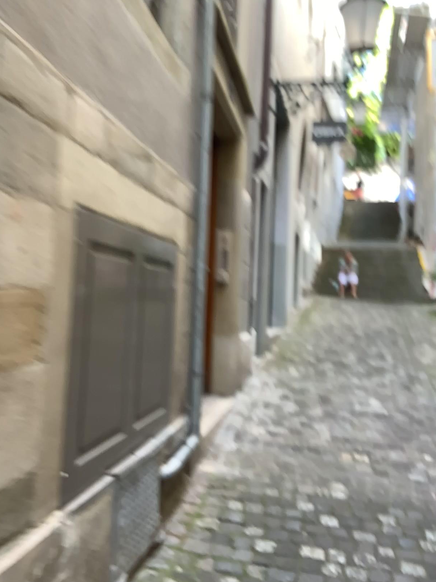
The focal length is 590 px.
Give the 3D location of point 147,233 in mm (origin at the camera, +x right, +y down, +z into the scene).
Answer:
(-290, -235, 2405)

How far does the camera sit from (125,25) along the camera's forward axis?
2098mm

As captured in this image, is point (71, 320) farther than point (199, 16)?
No

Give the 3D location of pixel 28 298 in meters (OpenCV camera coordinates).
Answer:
(-0.47, 0.02, 1.45)

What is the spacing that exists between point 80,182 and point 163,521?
167cm

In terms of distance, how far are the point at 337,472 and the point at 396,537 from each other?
0.68m

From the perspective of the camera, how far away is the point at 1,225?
51.9 inches

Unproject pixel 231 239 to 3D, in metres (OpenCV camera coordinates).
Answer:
(0.11, -0.43, 4.88)

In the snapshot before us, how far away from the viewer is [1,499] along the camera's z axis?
4.53 feet

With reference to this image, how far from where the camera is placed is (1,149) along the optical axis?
1303 millimetres

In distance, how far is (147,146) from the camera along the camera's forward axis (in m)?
2.39

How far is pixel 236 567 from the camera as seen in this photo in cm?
233

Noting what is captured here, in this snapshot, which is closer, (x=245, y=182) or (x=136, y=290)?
(x=136, y=290)

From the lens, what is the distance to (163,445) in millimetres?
2693

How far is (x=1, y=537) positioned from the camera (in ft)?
4.55

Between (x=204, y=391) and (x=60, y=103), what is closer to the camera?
(x=60, y=103)

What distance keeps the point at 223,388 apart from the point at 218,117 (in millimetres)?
2161

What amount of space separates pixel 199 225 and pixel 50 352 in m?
1.90

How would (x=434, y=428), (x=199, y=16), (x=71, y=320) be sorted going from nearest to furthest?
1. (x=71, y=320)
2. (x=199, y=16)
3. (x=434, y=428)

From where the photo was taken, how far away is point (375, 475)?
3307 millimetres

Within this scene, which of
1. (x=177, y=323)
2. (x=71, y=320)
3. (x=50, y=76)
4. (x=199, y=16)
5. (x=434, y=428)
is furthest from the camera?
(x=434, y=428)

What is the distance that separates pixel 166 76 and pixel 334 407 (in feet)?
9.35

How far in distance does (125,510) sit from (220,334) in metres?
2.68
